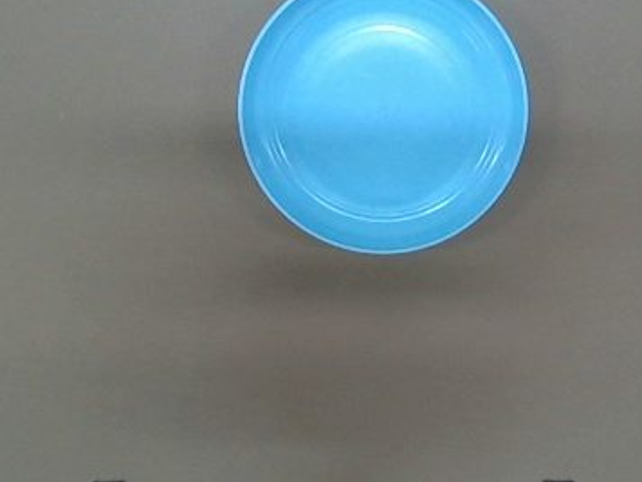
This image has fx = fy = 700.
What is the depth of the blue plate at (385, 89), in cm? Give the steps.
Actual size ≈ 19.8 cm
Opposite edges: (281, 6), (485, 211)
Size in pixels = √((485 − 281)² + (211 − 6)²) = 289 px
Depth = focal length × actual size ÷ size in pixels = 700 × 19.8 ÷ 289 = 48.0 cm
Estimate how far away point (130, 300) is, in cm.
54.4
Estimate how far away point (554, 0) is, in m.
0.476
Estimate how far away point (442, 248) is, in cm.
53.1
